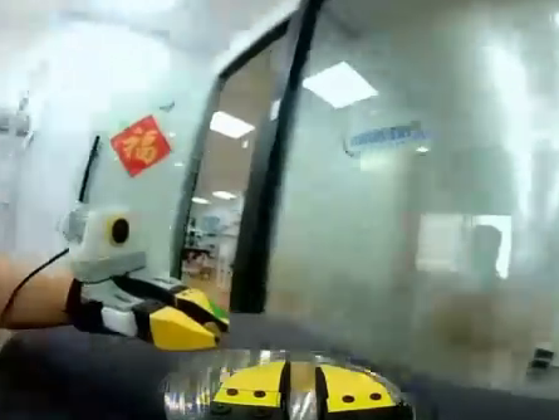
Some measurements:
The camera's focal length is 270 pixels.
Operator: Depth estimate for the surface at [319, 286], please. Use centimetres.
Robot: 72.5
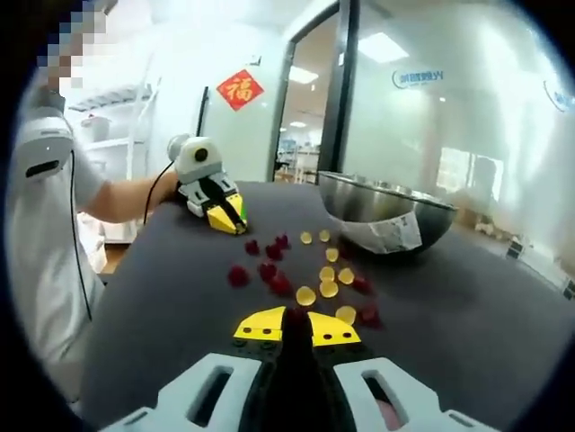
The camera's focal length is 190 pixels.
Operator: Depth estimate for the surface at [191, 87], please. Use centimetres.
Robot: 130.4
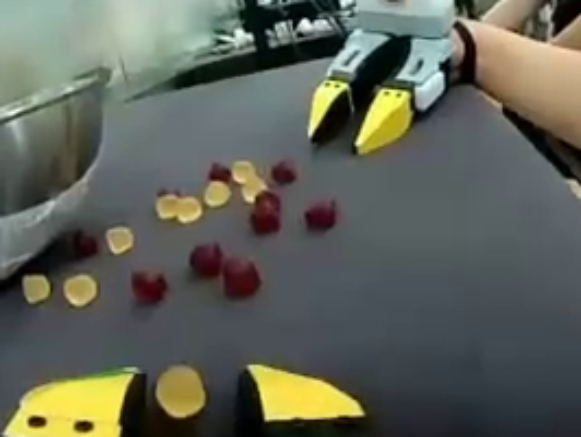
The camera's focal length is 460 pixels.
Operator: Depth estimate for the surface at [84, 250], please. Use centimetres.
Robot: 24.5
